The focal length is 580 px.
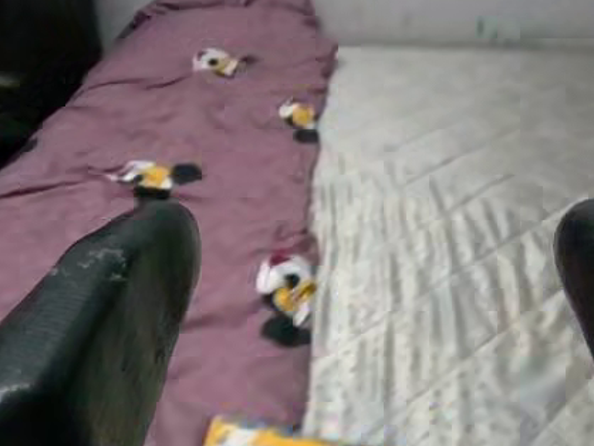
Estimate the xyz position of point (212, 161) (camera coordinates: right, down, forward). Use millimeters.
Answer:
(-127, -94, 881)

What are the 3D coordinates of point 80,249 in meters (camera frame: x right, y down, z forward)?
(-0.028, 0.003, 0.078)

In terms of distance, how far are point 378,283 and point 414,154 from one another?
33.4 cm

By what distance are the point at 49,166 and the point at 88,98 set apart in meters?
0.235

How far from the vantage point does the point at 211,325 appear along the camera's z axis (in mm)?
579

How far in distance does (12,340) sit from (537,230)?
0.758m

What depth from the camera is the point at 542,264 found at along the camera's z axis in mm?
679

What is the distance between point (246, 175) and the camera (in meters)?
0.845

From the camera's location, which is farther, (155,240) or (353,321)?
(353,321)

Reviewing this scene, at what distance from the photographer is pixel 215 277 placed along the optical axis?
64.2 cm

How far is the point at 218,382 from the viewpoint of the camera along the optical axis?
1.704 feet

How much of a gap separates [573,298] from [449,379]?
1.569 feet

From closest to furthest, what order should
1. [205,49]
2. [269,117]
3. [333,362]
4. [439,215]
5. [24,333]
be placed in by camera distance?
[24,333] → [333,362] → [439,215] → [269,117] → [205,49]

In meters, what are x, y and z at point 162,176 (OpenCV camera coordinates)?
(-0.192, -0.067, 0.844)

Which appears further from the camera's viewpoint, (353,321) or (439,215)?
(439,215)

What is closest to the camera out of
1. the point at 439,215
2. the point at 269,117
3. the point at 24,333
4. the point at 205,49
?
the point at 24,333

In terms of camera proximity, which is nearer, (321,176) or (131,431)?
(131,431)

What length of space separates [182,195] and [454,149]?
441 millimetres

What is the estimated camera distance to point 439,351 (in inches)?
22.51

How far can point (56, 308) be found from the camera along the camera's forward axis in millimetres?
66

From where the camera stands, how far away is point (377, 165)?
89.8 cm

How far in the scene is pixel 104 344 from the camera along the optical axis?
0.068 metres

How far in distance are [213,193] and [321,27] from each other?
785mm
